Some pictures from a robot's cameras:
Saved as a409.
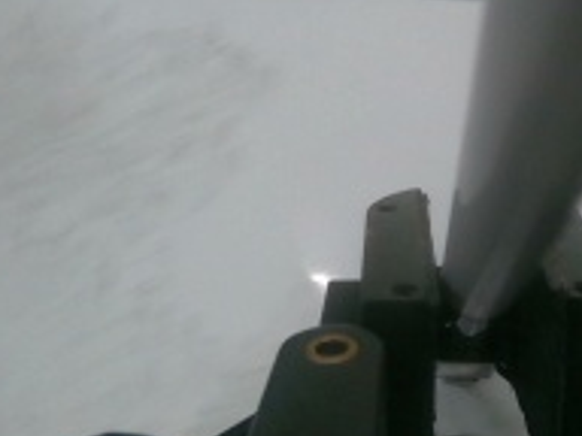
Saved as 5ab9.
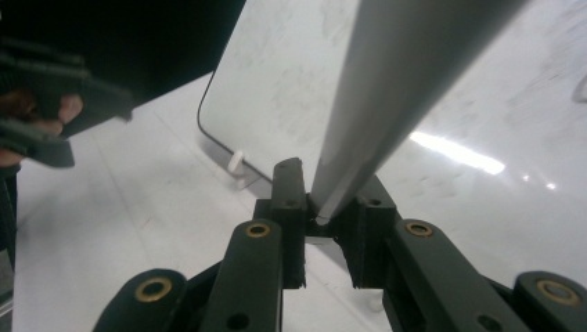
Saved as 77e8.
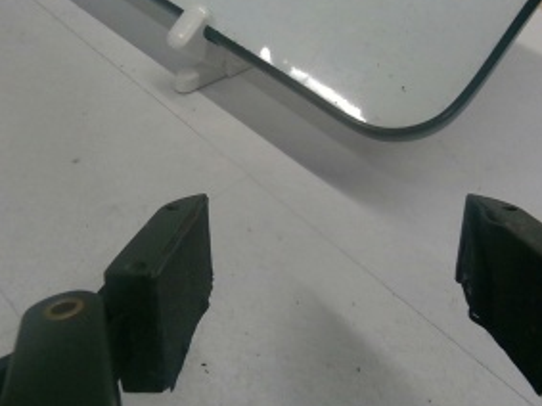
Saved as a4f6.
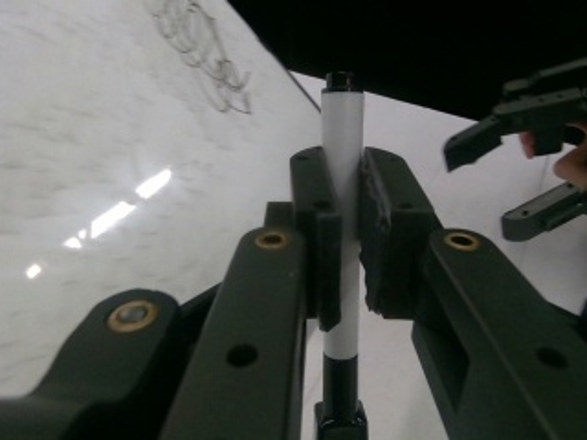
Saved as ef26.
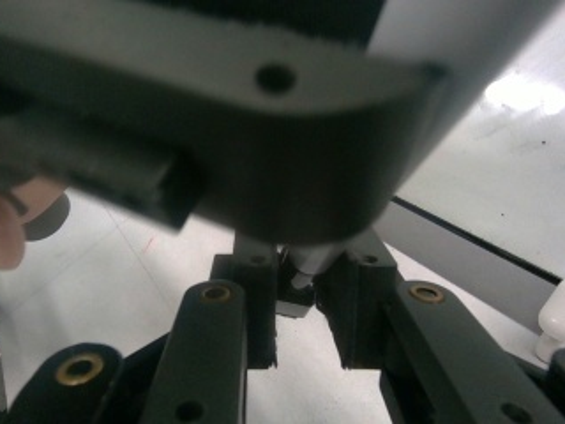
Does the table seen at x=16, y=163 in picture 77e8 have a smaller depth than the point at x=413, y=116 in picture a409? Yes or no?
No
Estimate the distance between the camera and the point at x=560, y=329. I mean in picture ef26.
12.9 cm
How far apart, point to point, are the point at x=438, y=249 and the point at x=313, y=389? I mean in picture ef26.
8.9 cm
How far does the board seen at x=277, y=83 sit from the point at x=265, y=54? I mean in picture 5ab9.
4.4 cm
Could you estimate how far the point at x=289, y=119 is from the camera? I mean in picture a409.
16.2 cm
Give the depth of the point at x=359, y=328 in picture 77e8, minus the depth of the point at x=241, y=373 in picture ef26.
7.2 cm
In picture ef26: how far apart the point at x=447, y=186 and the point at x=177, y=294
15.8 cm
